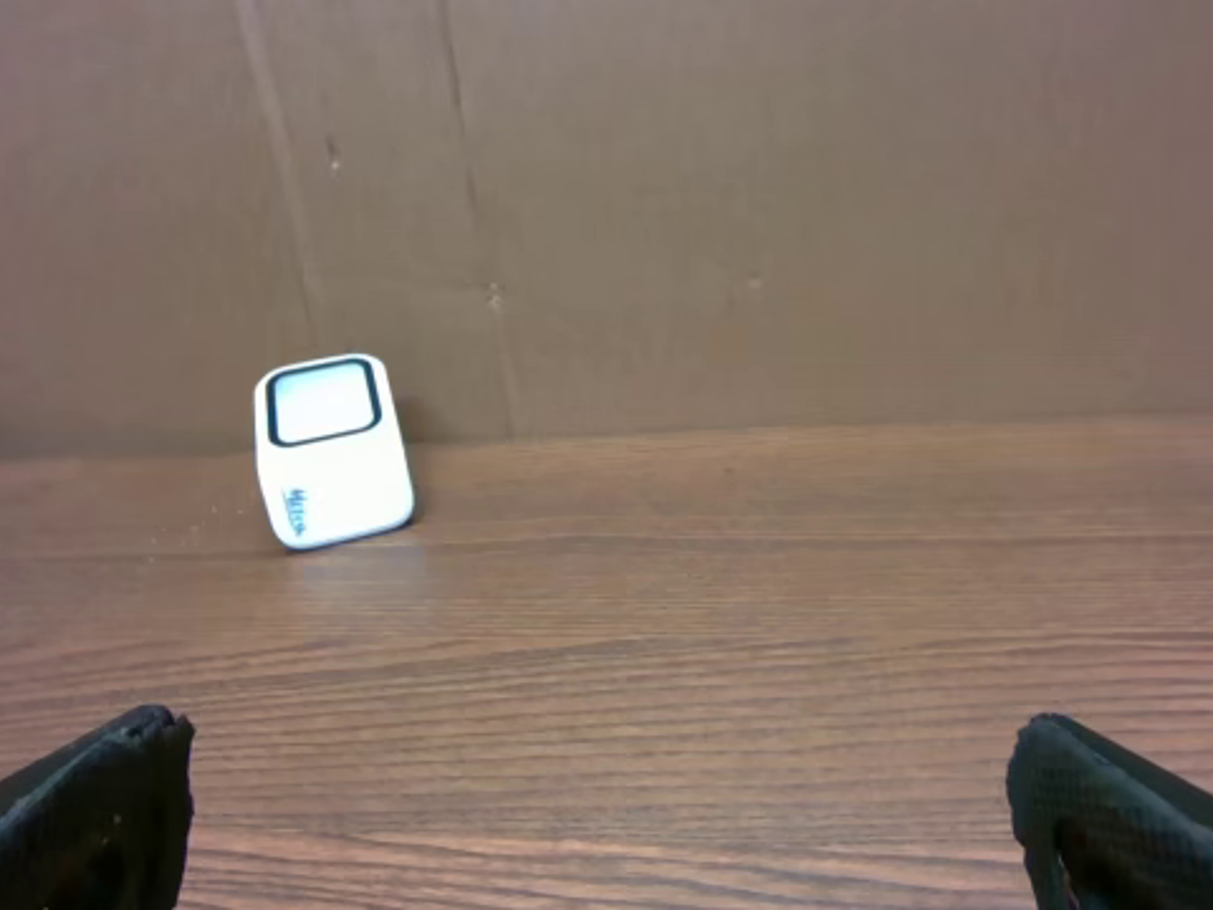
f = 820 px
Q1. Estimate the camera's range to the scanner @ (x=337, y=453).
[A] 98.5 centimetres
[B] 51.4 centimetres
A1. [B]

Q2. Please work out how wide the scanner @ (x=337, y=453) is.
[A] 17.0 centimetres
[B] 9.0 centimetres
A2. [B]

